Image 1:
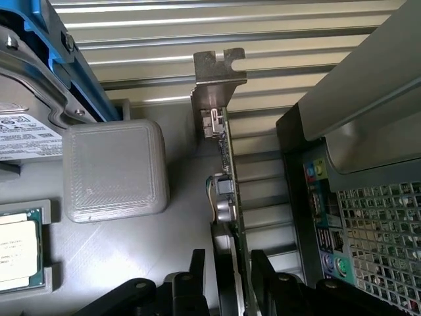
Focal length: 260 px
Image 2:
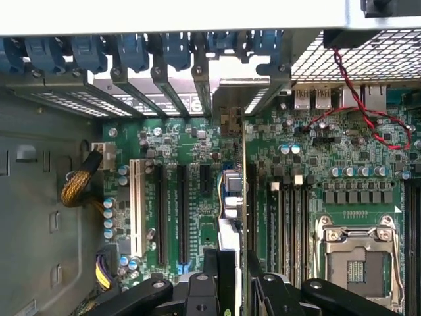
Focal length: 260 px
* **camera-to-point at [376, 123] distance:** 22.4 cm.
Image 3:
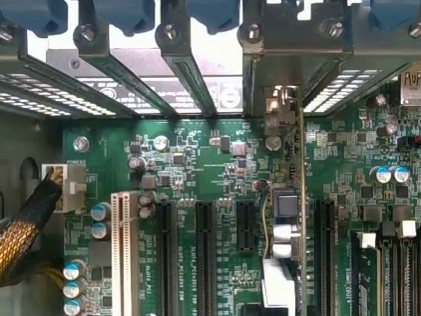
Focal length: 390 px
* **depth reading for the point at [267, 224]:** 19.9 cm.
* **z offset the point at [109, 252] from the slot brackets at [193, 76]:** 8.5 cm.
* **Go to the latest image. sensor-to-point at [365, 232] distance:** 18.2 cm.
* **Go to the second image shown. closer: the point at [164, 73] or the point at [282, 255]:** The point at [164, 73].
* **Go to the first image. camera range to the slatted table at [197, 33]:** 24.7 cm.
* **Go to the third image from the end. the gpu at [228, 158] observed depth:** 13.3 cm.
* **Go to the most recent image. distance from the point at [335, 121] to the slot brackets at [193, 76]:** 10.8 cm.
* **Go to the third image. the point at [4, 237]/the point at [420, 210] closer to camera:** The point at [4, 237].
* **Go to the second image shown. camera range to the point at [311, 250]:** 23.5 cm.
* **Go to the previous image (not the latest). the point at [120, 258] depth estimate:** 23.4 cm.
